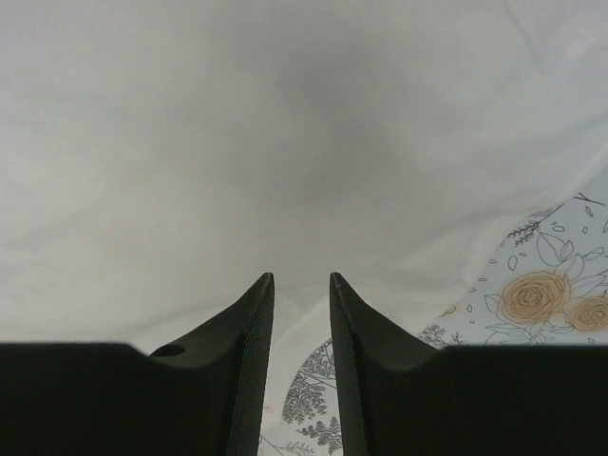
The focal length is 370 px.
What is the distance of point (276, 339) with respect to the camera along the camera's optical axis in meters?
0.238

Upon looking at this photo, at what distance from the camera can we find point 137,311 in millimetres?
230

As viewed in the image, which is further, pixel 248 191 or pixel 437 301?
pixel 437 301

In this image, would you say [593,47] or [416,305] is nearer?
[593,47]

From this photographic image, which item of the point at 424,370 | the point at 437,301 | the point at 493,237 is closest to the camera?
the point at 424,370

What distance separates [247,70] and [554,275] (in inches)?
7.80

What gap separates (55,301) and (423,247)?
223mm

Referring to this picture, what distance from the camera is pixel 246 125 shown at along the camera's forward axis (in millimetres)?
175

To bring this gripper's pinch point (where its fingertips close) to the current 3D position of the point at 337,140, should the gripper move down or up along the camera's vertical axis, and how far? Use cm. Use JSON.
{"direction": "up", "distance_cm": 6.3}

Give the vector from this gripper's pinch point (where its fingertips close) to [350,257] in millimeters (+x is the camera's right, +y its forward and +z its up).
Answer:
(27, 59, 5)

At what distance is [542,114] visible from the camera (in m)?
0.169

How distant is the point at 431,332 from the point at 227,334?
7.14 inches

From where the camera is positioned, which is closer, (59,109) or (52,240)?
(59,109)

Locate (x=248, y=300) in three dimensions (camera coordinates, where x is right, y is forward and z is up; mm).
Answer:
(-16, 110, -20)

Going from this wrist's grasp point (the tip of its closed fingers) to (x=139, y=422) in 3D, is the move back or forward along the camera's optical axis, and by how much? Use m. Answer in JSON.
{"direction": "back", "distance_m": 0.112}

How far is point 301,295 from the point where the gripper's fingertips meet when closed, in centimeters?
7.4

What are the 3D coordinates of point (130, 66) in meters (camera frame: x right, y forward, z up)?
(-0.077, 0.164, 0.074)

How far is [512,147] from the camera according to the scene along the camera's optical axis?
0.176 meters

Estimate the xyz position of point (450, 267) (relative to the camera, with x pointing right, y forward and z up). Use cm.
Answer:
(8.2, 20.9, -2.0)

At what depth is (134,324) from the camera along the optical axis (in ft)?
0.773

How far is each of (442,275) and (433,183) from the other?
2.23 inches

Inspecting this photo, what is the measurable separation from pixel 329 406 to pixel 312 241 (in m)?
0.137

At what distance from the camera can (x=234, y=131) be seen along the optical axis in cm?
17.6

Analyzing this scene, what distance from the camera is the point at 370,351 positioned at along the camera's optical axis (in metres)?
0.072

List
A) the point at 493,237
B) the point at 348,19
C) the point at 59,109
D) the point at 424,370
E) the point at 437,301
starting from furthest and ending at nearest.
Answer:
1. the point at 437,301
2. the point at 493,237
3. the point at 59,109
4. the point at 348,19
5. the point at 424,370

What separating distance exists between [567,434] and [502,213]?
18.5cm

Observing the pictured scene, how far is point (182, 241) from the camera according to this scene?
0.674 ft
